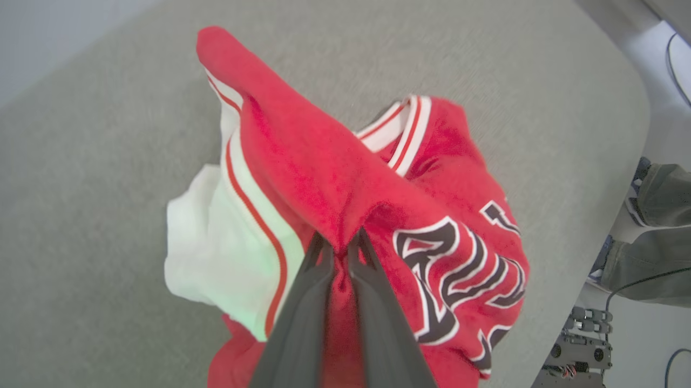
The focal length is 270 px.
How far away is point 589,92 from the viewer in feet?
1.048

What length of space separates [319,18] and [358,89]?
0.301ft

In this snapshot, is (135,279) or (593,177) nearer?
(135,279)

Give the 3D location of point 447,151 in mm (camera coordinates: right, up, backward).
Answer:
(85, 29, -217)

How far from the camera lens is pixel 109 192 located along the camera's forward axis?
0.184 metres

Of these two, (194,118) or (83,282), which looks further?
(194,118)

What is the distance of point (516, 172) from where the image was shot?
26.0cm

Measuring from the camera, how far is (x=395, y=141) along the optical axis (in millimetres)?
222

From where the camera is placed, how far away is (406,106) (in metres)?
0.233

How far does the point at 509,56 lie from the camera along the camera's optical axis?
30.5 centimetres

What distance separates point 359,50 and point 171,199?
212 mm

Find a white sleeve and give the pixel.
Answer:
(215,242)

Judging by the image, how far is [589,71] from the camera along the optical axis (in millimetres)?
332

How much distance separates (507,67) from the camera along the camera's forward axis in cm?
29.8

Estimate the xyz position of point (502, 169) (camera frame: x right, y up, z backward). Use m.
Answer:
(0.156, 0.017, -0.256)

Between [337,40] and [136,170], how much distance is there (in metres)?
0.208

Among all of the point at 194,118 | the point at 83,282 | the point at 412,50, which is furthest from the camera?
the point at 412,50

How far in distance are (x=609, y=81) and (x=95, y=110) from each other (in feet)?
1.883
